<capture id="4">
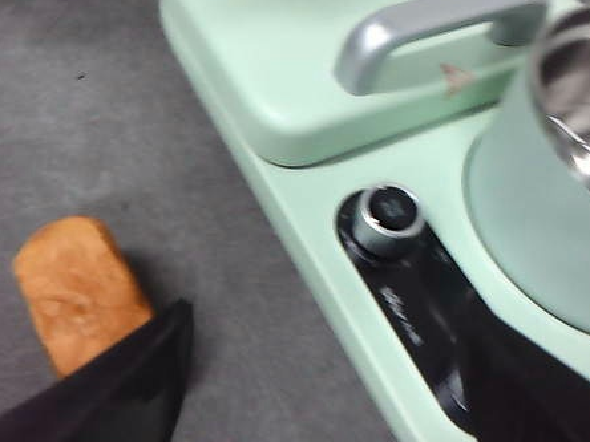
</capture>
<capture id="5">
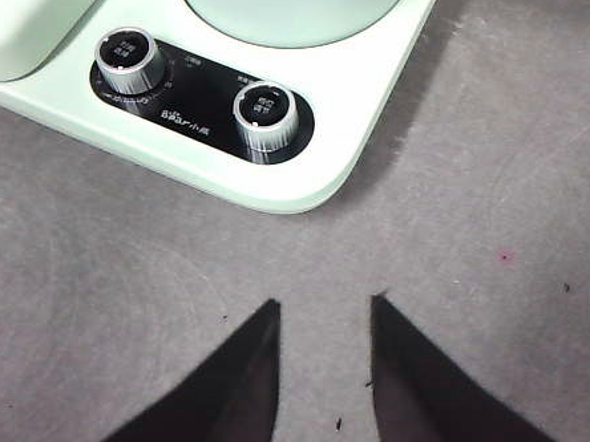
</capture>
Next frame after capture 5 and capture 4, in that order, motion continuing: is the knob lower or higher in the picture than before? lower
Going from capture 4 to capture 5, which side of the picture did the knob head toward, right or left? left
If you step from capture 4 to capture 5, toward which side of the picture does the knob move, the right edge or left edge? left edge
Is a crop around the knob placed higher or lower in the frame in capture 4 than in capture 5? lower
